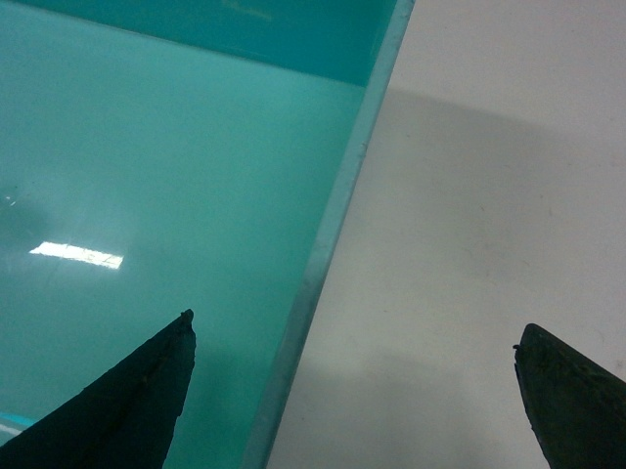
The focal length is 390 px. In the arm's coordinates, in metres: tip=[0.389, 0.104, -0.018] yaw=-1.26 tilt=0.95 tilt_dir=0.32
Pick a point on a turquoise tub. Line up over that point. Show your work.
Turquoise tub: at (183, 139)
Spot straight below the gripper: (345, 360)
Offset right in the picture ≈ -0.076 m
Offset up in the picture ≈ 0.097 m
Picture right, in the arm's axes = (cos(yaw), sin(yaw)) = (cos(-1.26), sin(-1.26)) = (0.306, -0.952)
Picture up, in the arm's axes = (-sin(yaw), cos(yaw)) = (0.952, 0.306)
Move = offset right * picture right + offset up * picture up = -0.076 * (0.306, -0.952) + 0.097 * (0.952, 0.306) = (0.069, 0.102) m
New position = tip + move = (0.389, 0.104) + (0.069, 0.102) = (0.458, 0.206) m
Distance to move = sqrt(0.069^2 + 0.102^2) = 0.123 m
Lined up before the move (within 0.02 m)? 0.123 >= 0.02, so no
